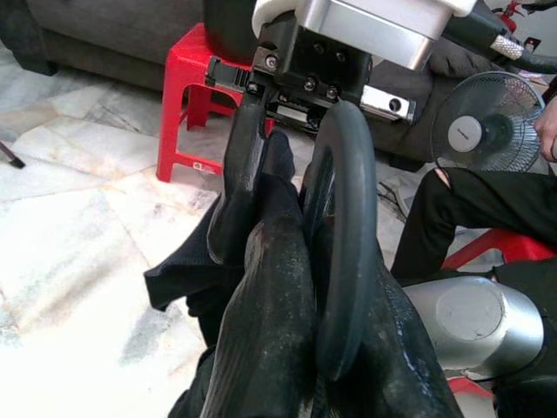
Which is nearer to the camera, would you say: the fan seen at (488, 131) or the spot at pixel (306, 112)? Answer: spot at pixel (306, 112)
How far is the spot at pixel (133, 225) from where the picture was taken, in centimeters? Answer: 104.5
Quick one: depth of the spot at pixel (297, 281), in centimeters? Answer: 6.3
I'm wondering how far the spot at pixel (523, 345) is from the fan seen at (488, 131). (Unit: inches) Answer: 36.0
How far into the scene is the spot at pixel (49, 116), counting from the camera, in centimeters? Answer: 126.5
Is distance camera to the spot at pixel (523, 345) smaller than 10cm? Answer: no
